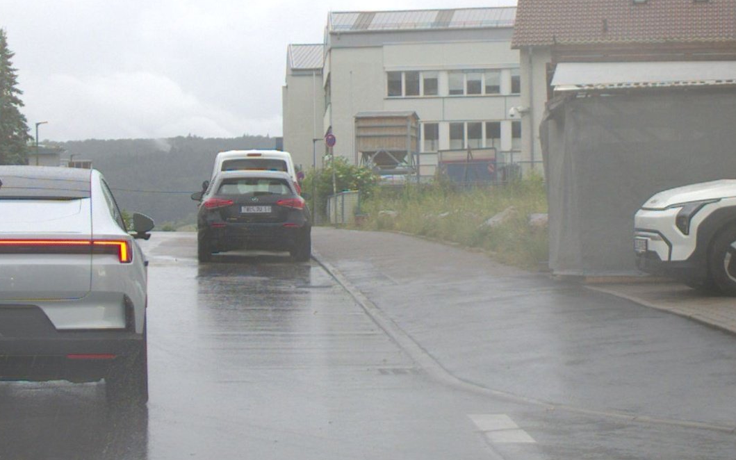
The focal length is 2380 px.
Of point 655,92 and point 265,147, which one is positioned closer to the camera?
point 655,92

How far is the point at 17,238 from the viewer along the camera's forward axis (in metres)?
13.9

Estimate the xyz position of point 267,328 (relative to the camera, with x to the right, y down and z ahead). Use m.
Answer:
(-1.56, 1.52, 37.03)

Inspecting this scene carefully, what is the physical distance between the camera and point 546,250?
1210 inches

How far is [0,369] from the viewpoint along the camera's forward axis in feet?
46.4

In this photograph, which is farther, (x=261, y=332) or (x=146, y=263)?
(x=261, y=332)

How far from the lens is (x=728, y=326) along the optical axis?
18.7 metres

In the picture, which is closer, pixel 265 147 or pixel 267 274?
pixel 267 274

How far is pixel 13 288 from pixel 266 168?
2324 centimetres

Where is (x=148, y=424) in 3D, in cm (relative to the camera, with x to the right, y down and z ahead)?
(-131, 116, 1423)

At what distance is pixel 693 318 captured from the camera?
63.3 ft

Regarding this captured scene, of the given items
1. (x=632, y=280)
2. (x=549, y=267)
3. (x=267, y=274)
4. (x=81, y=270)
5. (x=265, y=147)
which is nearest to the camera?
(x=81, y=270)

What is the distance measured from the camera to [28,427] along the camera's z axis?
14.0m

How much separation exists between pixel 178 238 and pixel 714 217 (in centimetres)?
894

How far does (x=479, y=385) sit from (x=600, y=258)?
974cm

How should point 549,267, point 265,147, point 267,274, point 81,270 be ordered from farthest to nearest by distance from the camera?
1. point 265,147
2. point 267,274
3. point 549,267
4. point 81,270

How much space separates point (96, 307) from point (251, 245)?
2602cm

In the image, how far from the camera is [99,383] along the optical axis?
46.5ft

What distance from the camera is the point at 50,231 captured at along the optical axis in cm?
1404

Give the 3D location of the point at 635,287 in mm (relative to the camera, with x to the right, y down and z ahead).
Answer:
(2623, 562, 23538)

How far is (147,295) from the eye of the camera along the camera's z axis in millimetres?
14430

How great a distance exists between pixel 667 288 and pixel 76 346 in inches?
400

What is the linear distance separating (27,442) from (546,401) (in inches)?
132
